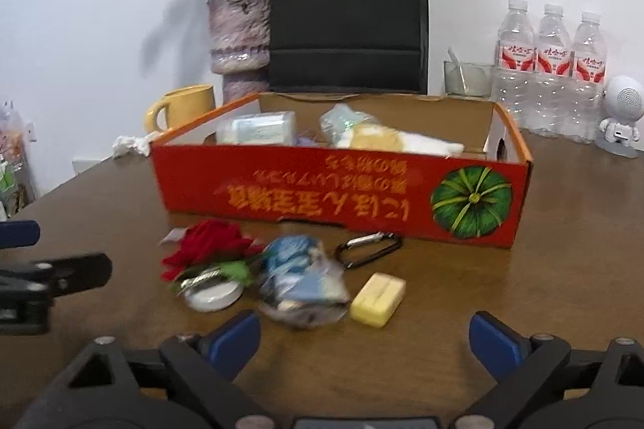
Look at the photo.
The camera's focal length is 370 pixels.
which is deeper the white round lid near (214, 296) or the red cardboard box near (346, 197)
the red cardboard box
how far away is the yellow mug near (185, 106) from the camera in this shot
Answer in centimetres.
approximately 55.7 centimetres
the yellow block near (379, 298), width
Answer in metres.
approximately 0.025 metres
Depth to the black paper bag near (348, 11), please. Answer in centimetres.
approximately 50.7 centimetres
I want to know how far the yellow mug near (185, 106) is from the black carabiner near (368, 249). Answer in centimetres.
approximately 46.9 centimetres
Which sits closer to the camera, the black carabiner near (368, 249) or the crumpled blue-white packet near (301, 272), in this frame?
the crumpled blue-white packet
